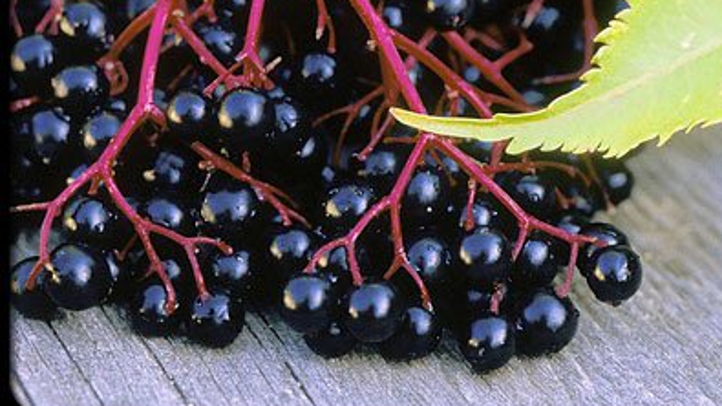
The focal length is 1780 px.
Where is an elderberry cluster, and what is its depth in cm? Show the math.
Location: (317, 141)
Edges: (15, 136), (624, 163)
Size in pixels = √((624 - 15)² + (163 - 136)²) = 610 px
True size ≈ 5.8 cm
Depth = focal length · true size / size in pixels = 1780 · 5.8 / 610 = 16.9 cm
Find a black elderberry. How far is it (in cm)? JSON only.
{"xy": [77, 277], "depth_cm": 16.2}
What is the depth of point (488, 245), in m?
0.161
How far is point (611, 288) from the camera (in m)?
0.168
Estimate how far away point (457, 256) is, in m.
0.163
